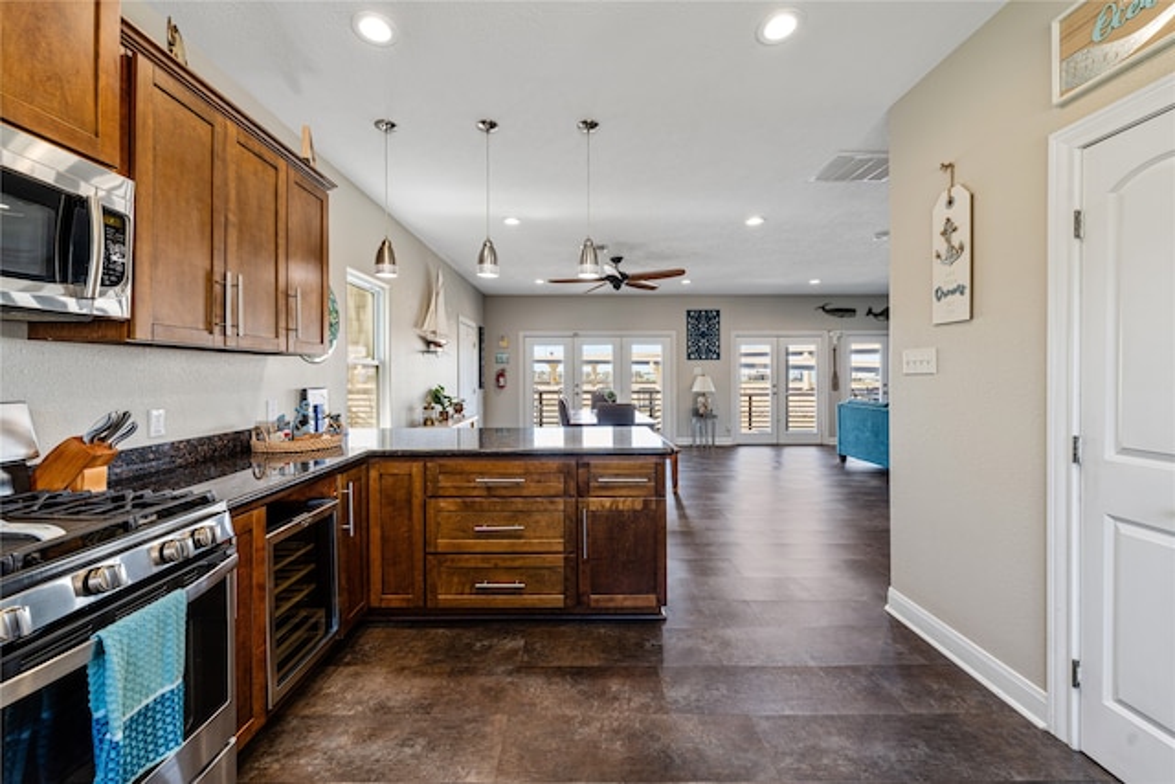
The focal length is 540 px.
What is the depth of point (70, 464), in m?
1.545
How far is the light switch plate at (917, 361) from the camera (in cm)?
246.7
